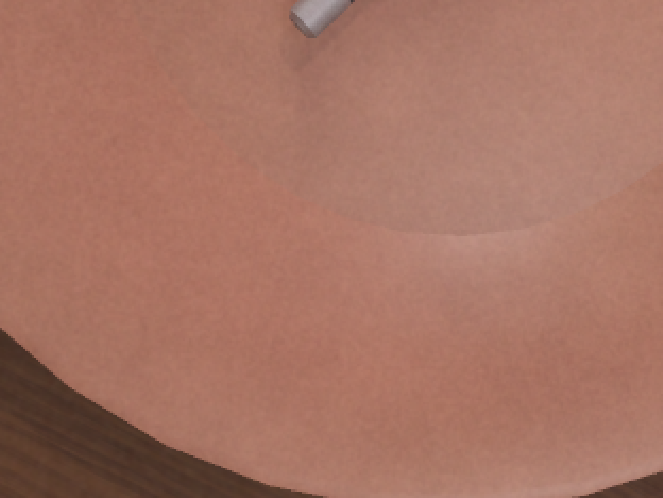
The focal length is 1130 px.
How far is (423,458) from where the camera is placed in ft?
0.629

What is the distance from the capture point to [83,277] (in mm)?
184

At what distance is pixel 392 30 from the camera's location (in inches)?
7.66

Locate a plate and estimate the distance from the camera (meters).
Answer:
(481, 126), 0.199 meters

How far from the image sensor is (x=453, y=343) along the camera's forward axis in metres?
0.197

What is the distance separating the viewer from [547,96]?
19.9cm

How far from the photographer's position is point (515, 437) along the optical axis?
0.637ft

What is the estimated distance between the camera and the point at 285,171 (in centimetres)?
19.6
